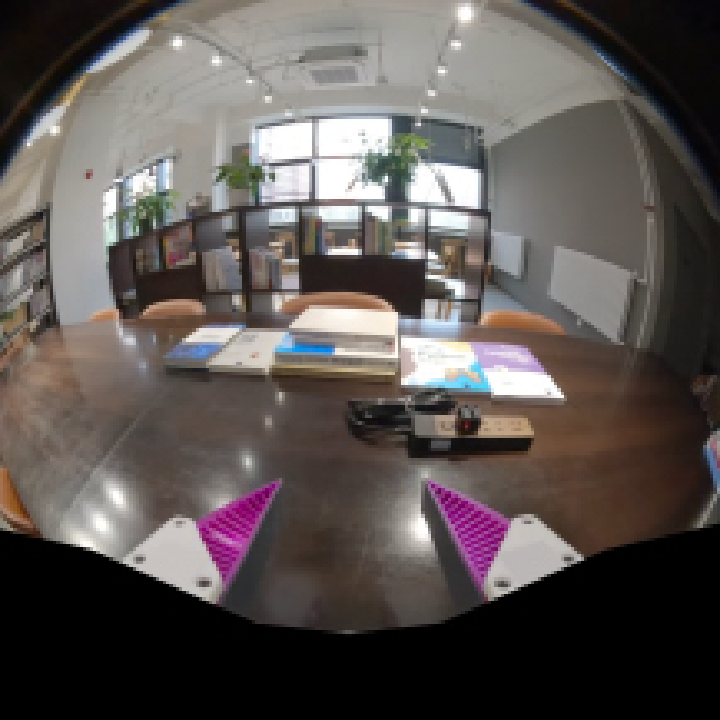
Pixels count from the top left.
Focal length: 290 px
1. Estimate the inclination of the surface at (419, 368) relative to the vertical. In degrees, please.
89 deg
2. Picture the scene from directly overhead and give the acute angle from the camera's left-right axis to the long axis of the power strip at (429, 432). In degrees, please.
3 deg
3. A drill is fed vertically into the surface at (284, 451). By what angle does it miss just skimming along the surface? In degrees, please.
90 deg
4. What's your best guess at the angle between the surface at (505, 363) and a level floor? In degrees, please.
1 deg
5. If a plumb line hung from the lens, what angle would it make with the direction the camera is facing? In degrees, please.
62 deg
